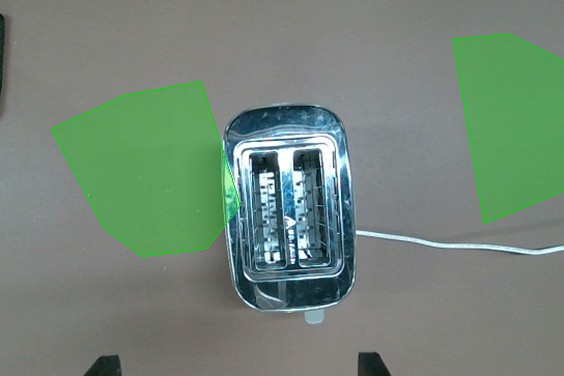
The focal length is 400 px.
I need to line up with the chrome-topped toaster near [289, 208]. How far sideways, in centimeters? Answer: right 4 cm
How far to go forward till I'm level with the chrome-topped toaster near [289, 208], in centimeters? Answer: 32 cm
